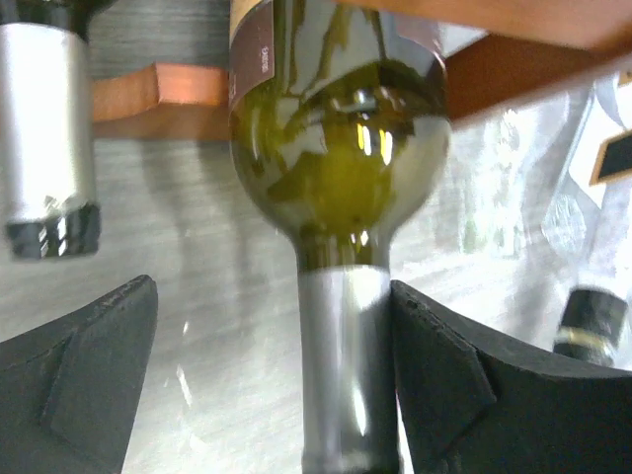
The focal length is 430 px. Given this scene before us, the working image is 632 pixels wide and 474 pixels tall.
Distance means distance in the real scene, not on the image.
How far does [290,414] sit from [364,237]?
0.119 meters

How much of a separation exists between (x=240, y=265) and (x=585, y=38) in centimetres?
14.6

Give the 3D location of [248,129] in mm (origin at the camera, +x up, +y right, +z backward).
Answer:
(33, -21, -129)

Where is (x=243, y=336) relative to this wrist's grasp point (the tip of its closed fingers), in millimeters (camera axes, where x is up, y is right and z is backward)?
(-27, -17, -44)

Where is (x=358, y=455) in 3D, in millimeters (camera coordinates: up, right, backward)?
(-56, 11, -110)

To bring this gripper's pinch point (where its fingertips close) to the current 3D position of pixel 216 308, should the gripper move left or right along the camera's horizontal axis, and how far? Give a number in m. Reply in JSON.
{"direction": "left", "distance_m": 0.028}

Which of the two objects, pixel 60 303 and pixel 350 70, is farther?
pixel 60 303

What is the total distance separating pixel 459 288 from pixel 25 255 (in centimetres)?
22.5

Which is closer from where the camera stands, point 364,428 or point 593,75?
point 364,428

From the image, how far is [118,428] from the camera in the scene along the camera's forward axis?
0.359 ft

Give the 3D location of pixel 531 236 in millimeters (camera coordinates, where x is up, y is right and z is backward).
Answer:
(0, 143, -299)

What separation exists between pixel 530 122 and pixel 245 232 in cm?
22.3

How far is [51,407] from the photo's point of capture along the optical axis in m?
0.076

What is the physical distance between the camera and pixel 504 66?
0.160m

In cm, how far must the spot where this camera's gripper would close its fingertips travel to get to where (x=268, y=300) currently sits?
5.3

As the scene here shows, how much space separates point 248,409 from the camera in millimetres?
192

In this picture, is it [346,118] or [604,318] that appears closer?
[346,118]

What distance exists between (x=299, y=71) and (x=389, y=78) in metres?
0.025

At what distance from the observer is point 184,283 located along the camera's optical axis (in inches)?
7.12

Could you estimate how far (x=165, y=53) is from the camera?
0.183 m

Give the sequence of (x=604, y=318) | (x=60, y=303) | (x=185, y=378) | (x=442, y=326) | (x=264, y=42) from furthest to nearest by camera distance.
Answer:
(x=604, y=318)
(x=185, y=378)
(x=60, y=303)
(x=264, y=42)
(x=442, y=326)

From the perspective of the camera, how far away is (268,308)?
0.656ft

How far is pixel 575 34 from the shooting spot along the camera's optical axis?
0.391 feet

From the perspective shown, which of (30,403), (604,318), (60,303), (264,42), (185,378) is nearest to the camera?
(30,403)

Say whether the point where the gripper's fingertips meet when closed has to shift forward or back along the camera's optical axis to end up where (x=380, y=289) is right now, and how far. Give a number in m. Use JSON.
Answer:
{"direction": "back", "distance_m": 0.026}

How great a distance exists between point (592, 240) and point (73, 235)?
0.330 metres

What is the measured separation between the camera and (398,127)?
4.80 inches
